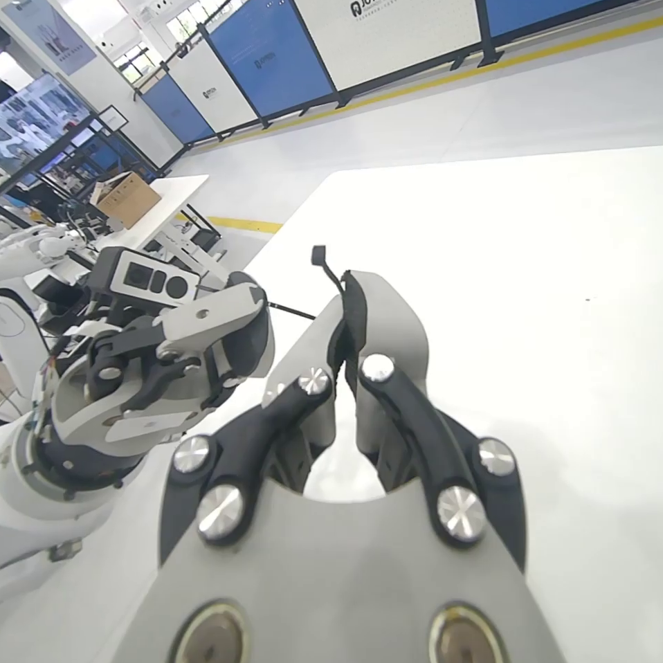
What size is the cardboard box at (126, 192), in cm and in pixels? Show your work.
Real size ≈ 21.9 cm
Edge pixels: (105, 214), (141, 178)
Size in the image = sqrt((141 - 105)^2 + (214 - 178)^2) = 51 px
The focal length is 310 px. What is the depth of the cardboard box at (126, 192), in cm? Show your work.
Depth = focal length * real size / size in the image = 310 * 21.9 / 51 = 133.1 cm
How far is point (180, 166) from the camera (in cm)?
438.5
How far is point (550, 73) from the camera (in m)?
1.682
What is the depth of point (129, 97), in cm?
391.7
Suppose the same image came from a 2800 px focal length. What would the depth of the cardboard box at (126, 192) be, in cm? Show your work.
Depth = focal length * real size / size in the image = 2800 * 21.9 / 51 = 1202.4 cm
